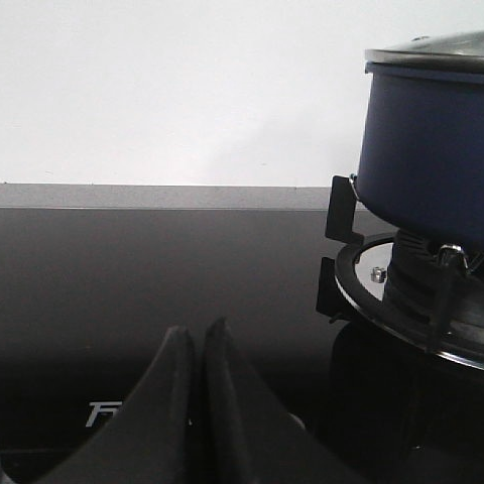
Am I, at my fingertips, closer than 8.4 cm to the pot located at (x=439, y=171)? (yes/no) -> No.
